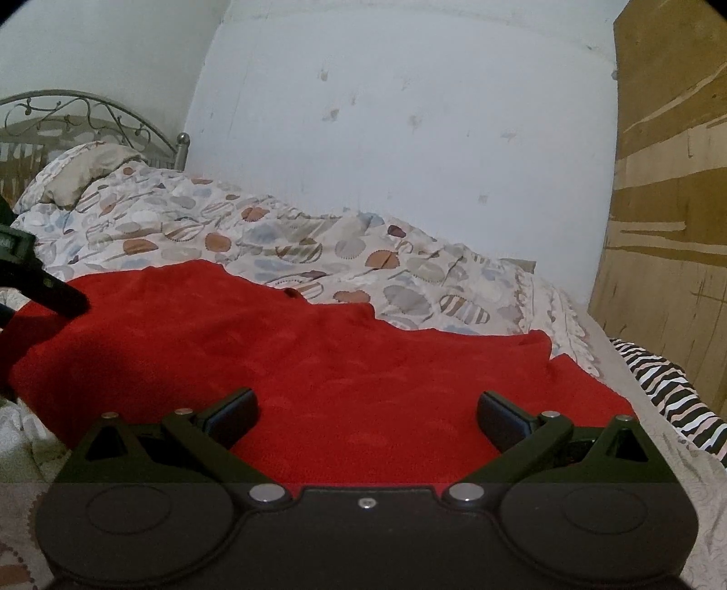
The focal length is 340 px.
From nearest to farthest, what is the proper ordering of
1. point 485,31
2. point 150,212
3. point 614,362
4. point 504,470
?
point 504,470, point 614,362, point 150,212, point 485,31

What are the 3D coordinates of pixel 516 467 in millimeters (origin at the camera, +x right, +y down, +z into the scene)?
(33, 34, 64)

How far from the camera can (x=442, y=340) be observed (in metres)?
0.274

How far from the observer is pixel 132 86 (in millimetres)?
1125

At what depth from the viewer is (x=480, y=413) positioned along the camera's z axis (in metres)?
0.128

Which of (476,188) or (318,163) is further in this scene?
(318,163)

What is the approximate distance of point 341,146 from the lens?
1475 mm

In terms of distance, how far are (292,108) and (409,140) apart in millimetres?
639

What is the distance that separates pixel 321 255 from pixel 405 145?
42.11 inches

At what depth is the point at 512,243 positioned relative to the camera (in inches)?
54.29

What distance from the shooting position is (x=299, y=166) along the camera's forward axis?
1542 mm

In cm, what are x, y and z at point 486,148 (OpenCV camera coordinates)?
(52.8, -73.0, 132.1)

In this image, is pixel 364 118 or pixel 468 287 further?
pixel 364 118

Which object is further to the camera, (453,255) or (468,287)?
(453,255)

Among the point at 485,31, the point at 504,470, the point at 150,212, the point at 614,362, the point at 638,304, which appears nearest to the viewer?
the point at 504,470

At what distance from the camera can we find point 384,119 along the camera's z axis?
1.401 m

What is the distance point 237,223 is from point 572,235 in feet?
4.453

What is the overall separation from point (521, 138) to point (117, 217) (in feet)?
4.993

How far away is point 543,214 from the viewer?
4.315 ft

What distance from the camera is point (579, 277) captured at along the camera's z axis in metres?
1.319

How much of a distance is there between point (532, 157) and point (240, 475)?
5.258ft

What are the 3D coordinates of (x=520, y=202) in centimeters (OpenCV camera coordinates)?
(66.6, -48.4, 133.3)

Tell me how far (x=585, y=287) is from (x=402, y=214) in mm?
907
